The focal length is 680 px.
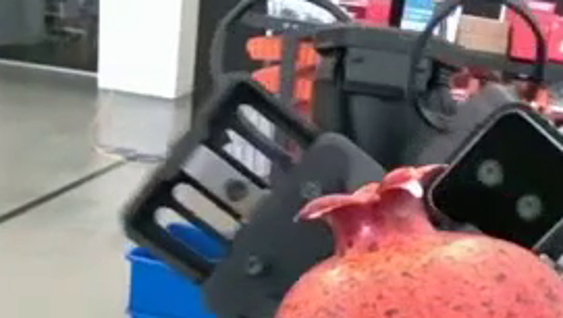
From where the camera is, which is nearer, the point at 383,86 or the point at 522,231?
the point at 522,231

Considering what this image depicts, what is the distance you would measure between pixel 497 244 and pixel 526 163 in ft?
0.46

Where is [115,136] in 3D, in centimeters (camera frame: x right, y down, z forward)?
(-115.9, -14.7, 493.6)

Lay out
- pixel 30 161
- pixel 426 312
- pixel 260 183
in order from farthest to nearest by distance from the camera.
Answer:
pixel 30 161, pixel 260 183, pixel 426 312

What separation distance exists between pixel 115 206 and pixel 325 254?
3.88 metres

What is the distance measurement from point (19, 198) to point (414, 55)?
3816 millimetres

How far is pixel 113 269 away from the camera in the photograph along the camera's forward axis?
3.10 m

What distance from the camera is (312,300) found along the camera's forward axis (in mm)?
85

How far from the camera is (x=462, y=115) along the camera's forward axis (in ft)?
0.77

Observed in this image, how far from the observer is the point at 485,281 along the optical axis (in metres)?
0.08

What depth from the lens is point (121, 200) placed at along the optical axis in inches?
157.55

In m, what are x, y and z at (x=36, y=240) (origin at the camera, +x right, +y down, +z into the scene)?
(-1.184, 0.403, 3.368)

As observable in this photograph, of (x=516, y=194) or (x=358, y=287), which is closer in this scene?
(x=358, y=287)

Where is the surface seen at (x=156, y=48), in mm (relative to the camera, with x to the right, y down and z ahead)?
(-932, -825, 5383)

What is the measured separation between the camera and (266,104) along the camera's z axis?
19.8 cm

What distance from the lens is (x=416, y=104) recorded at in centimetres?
27.2

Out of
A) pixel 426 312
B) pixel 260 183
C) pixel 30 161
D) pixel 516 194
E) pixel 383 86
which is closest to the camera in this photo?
pixel 426 312

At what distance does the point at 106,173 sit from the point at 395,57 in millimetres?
4336

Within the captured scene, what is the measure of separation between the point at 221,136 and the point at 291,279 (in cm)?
4.6

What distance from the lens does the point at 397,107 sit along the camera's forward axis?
27.3cm

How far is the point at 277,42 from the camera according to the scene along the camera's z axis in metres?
2.62

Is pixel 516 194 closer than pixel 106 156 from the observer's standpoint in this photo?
Yes

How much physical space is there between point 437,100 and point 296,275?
130 mm
